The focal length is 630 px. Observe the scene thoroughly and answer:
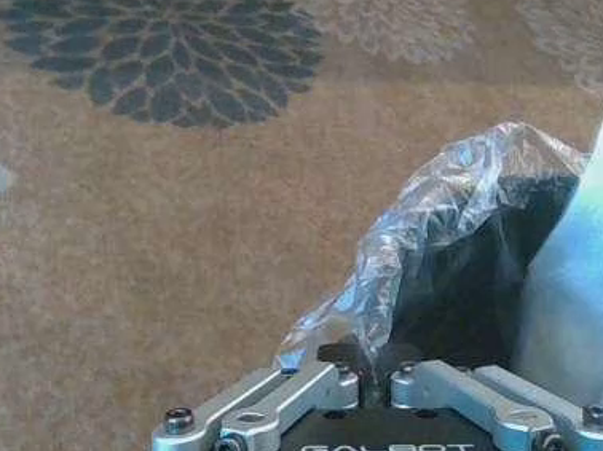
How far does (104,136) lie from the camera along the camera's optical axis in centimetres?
61.6

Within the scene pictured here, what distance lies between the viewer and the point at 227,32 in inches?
30.42

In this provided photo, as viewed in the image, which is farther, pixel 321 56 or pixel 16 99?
pixel 321 56

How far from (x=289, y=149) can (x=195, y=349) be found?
0.26m

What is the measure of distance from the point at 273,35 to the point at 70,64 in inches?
10.05

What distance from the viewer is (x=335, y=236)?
2.041ft

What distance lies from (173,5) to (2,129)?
287 millimetres

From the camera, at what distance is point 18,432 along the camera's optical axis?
435 millimetres

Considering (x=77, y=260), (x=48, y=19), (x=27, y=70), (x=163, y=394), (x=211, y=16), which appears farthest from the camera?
(x=211, y=16)

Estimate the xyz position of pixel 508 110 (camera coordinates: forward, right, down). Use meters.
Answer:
(0.850, 0.286, -0.159)

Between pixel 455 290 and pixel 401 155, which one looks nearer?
pixel 455 290

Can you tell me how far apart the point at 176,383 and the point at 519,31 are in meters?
0.82

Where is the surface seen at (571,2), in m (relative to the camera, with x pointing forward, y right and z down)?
(1.140, 0.507, -0.419)

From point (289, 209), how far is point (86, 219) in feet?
0.62

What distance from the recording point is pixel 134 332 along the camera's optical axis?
50.3 cm

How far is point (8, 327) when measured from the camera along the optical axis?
47.7 centimetres

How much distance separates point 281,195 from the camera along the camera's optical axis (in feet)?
2.08

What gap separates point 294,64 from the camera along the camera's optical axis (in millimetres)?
773

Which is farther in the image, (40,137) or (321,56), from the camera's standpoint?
(321,56)

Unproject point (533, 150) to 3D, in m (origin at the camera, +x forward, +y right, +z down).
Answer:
(0.264, 0.100, -0.032)

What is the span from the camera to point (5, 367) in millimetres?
459

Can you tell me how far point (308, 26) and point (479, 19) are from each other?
0.32m

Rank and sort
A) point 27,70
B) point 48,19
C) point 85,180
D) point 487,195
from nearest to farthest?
1. point 487,195
2. point 85,180
3. point 27,70
4. point 48,19
